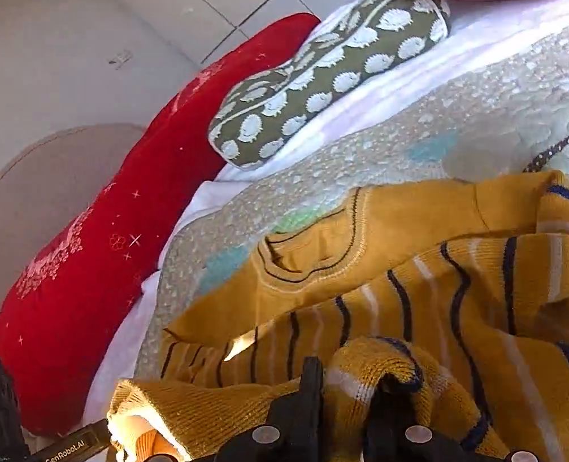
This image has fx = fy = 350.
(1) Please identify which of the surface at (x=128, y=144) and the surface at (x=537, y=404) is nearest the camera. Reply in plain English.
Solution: It looks like the surface at (x=537, y=404) is nearer.
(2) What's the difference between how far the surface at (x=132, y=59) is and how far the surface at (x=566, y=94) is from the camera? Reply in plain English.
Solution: 1.644 metres farther.
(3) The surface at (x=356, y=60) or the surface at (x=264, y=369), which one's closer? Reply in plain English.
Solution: The surface at (x=264, y=369), it seems.
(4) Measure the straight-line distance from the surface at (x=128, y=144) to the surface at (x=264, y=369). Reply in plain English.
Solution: Somewhere around 1.769 metres.
